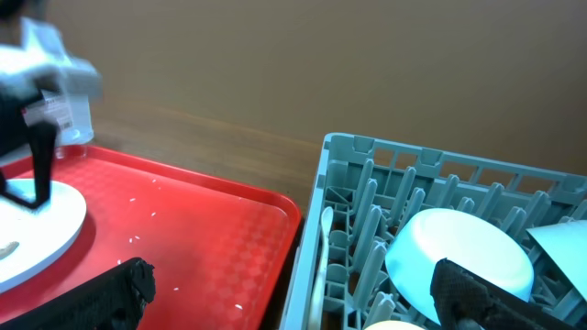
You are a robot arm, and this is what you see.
Estimate how far the red tray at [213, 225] sits to the left or right of the gripper tips.
0.10 metres left.
Would the gripper still be short of the red tray after advancing 0.11 metres in the direction it points?
Yep.
